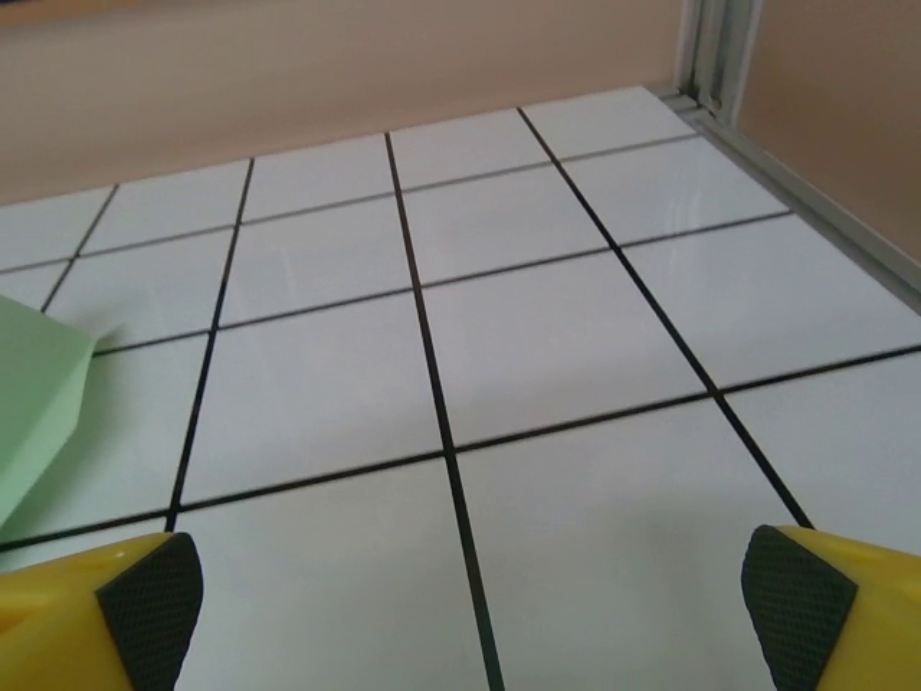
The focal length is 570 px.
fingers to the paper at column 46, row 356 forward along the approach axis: 0.155 meters
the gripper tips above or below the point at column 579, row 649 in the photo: above
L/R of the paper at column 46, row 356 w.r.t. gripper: left
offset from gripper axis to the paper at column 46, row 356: left by 0.187 meters, down by 0.041 meters
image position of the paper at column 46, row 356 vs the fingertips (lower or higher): higher
